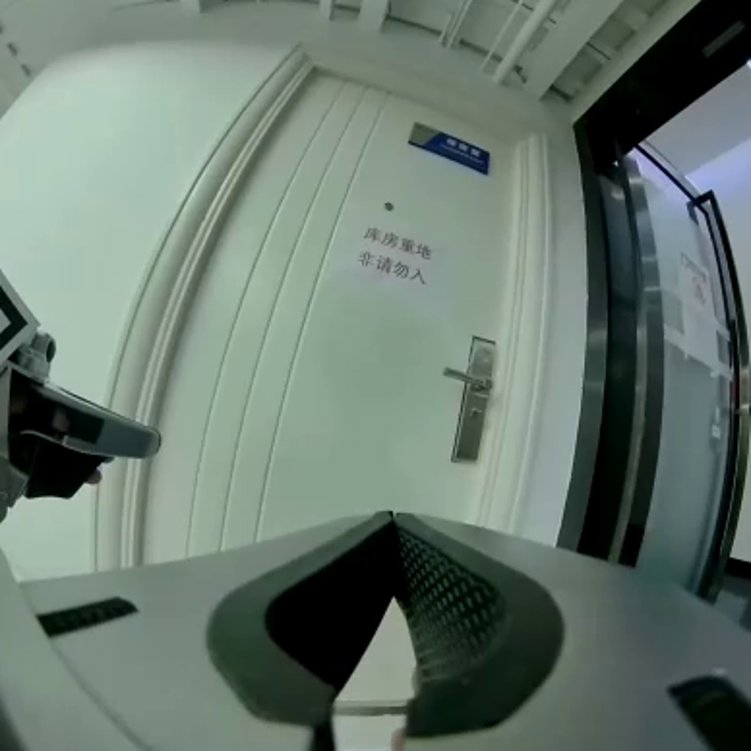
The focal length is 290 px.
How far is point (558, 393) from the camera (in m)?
0.809
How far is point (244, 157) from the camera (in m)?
0.664
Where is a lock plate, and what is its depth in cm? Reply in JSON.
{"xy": [471, 399], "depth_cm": 75.8}
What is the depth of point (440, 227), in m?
0.800
